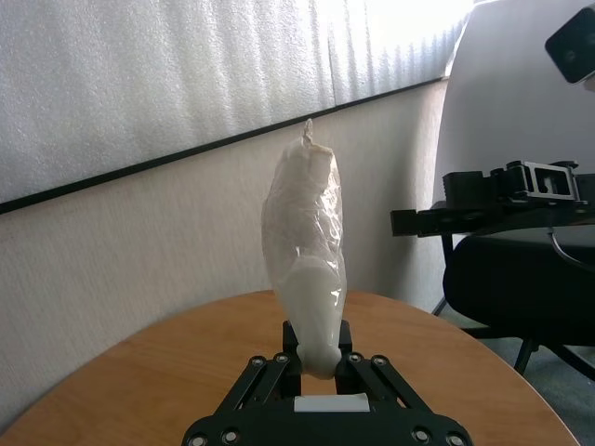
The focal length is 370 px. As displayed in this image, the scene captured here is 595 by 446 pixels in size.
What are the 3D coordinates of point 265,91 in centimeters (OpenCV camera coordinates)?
(-5.2, -25.1, 67.6)

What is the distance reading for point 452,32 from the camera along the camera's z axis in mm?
1287

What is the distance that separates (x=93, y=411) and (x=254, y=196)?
43.6cm

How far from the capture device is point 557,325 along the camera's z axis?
0.929 m

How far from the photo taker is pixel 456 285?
42.94 inches

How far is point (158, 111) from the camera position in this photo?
528 mm

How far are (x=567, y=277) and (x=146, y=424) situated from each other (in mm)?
991

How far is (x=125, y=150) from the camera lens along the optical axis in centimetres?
50.1

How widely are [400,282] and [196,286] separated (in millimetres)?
888

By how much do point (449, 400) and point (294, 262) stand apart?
0.304 metres

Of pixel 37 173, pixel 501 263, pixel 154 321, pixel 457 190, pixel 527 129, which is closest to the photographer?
pixel 457 190

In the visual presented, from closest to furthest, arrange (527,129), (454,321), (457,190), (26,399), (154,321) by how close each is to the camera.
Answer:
1. (457,190)
2. (26,399)
3. (154,321)
4. (527,129)
5. (454,321)

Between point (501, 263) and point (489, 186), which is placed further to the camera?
point (501, 263)

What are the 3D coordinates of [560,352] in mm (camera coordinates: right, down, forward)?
(848, 400, 1148)

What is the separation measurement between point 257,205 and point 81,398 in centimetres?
42.7

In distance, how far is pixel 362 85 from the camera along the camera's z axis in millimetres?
916

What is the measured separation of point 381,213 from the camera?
3.755 feet

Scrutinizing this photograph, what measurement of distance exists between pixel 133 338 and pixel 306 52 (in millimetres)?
621

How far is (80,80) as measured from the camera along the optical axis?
447 millimetres

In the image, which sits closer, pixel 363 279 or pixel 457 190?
pixel 457 190

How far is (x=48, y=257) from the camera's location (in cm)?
46.7

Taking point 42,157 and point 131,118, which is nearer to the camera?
point 42,157

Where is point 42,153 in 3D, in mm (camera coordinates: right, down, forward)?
(-297, -87, 428)
